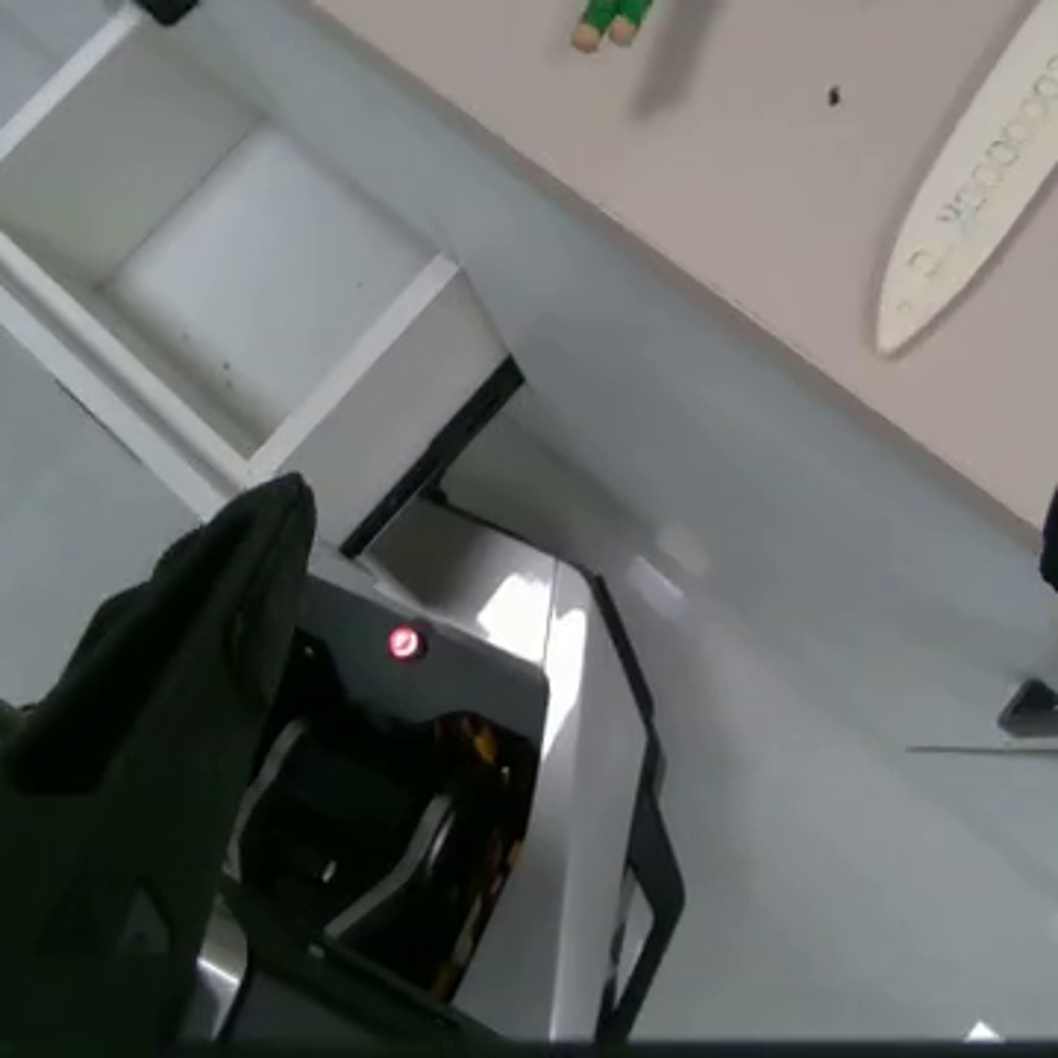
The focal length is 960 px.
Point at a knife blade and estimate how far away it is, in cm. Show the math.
Location: (1006, 163)
Edge pixels: (952, 131), (1038, 188)
Span in pixels = √((1038 − 952)² + (188 − 131)²) = 103 px
Real span ≈ 2.7 cm
Distance from the camera = focal length × real span ÷ span in pixels = 960 × 2.7 ÷ 103 = 25.2 cm
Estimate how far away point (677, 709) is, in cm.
97.1
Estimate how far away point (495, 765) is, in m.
0.87
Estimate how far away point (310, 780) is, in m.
0.83
